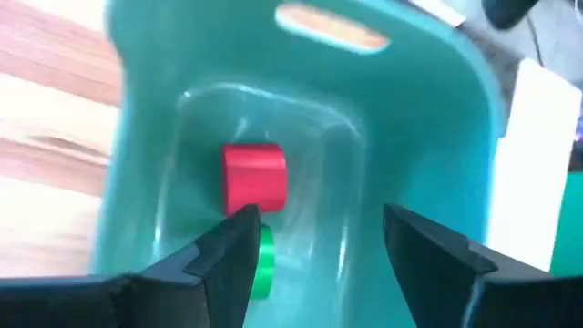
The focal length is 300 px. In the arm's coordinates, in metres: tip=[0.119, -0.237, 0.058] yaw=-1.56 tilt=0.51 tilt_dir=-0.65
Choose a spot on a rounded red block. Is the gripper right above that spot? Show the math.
Rounded red block: pixel (253, 160)
Where the gripper would land: (292, 204)
Offset right in the picture ≈ -0.020 m
Offset up in the picture ≈ 0.021 m
Picture right, in the arm's axes = (cos(yaw), sin(yaw)) = (cos(-1.56), sin(-1.56)) = (0.011, -1.000)
Picture up, in the arm's axes = (-sin(yaw), cos(yaw)) = (1.000, 0.011)
Move = offset right * picture right + offset up * picture up = -0.020 * (0.011, -1.000) + 0.021 * (1.000, 0.011) = (0.021, 0.020) m
Target = tip + move = (0.119, -0.237) + (0.021, 0.020) = (0.140, -0.217) m
Length of the move = sqrt(0.021^2 + 0.020^2) = 0.029 m
Lined up (within 0.02 m)? 0.029 >= 0.02, so no
